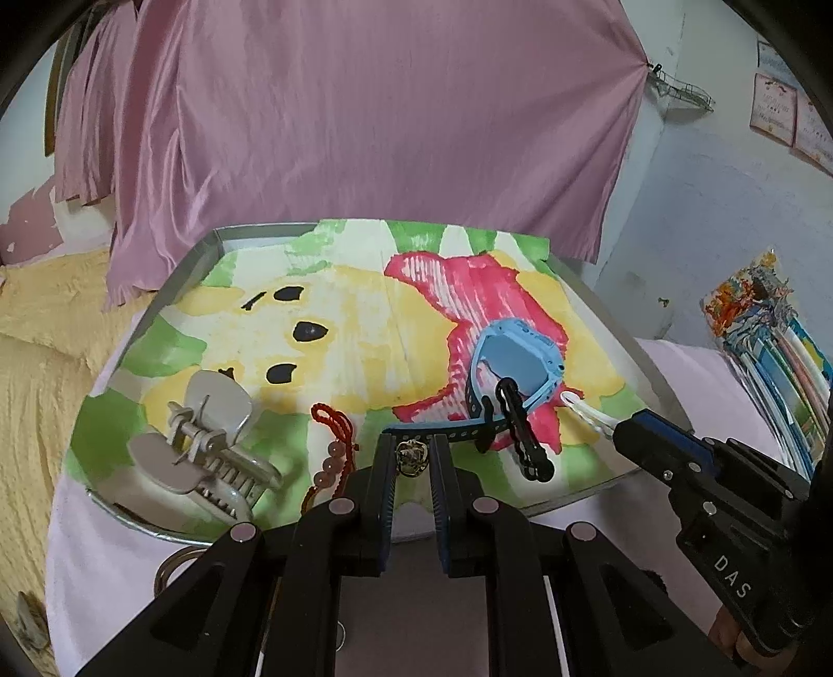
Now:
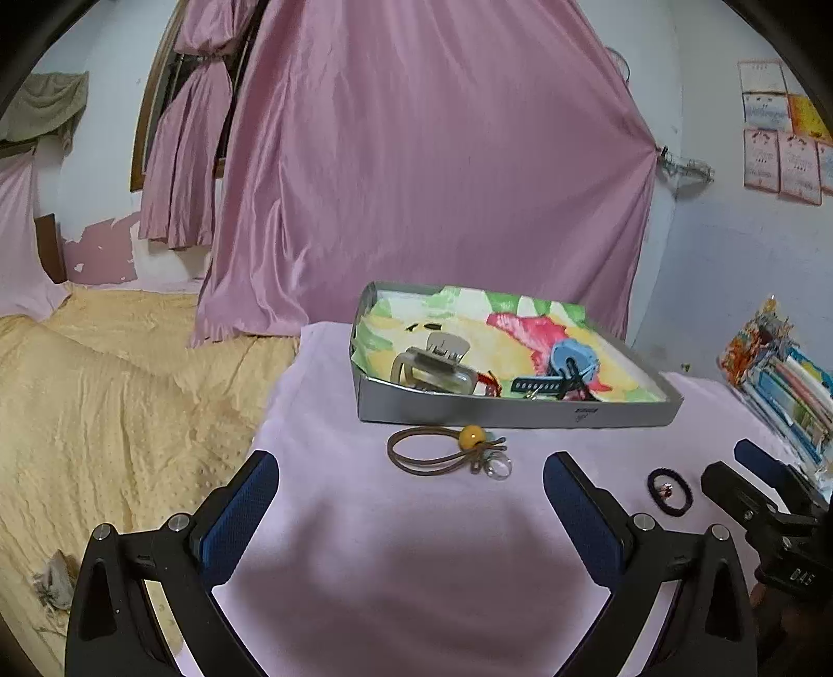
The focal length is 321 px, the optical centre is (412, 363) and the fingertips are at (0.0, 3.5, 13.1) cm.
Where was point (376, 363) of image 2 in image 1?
[153, 409]
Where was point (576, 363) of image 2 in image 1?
[517, 388]
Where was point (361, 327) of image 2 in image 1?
[157, 327]
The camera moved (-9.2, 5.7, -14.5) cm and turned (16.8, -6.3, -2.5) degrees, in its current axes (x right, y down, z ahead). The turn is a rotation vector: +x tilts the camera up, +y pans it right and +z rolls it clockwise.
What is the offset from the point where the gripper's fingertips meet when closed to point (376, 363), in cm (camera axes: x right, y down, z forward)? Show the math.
In image 1: (153, 409)
Lens distortion: too large to triangulate
Depth by eye ≈ 27.7 cm
Right of the camera = (x - centre x) · depth / focal length = (376 - 412) · 27.7 / 321 = -3.1 cm
Down from the camera = (y - centre y) · depth / focal length = (363 - 363) · 27.7 / 321 = 0.0 cm
From the fingertips = (right, down, depth) - fingertips = (-3.1, 0.0, 27.7) - (0.0, 3.5, 13.1) = (-3.1, -3.5, 14.6) cm
Would closing now pinch that exact spot? no
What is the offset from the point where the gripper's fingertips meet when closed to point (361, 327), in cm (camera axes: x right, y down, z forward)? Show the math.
In image 1: (157, 327)
Lens distortion: too large to triangulate
Depth by eye ≈ 30.5 cm
Right of the camera = (x - centre x) · depth / focal length = (361 - 412) · 30.5 / 321 = -4.8 cm
Down from the camera = (y - centre y) · depth / focal length = (327 - 363) · 30.5 / 321 = -3.4 cm
From the fingertips = (right, down, depth) - fingertips = (-4.8, -3.4, 30.5) - (0.0, 3.5, 13.1) = (-4.8, -6.9, 17.4) cm
Would closing now pinch that exact spot? no
